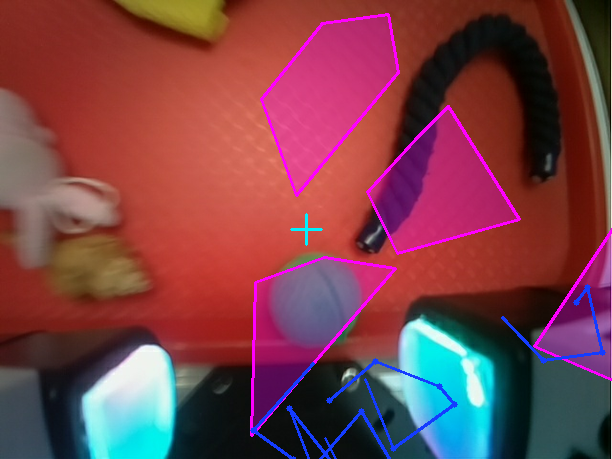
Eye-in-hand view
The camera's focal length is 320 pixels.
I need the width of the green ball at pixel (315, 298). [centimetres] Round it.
4 centimetres
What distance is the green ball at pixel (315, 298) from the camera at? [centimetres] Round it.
13 centimetres
